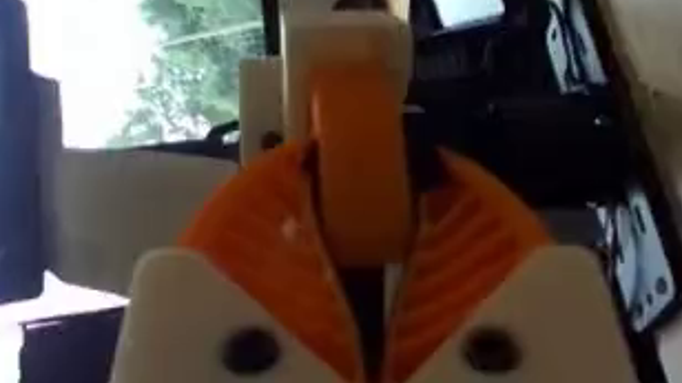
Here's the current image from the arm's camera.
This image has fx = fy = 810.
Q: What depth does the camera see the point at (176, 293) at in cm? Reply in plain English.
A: It's 13.2 centimeters away.
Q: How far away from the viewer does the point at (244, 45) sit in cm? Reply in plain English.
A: 363.7 centimeters.
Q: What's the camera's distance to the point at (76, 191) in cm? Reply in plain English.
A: Roughly 32.3 centimeters.
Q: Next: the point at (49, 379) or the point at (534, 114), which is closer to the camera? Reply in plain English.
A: The point at (534, 114) is closer to the camera.
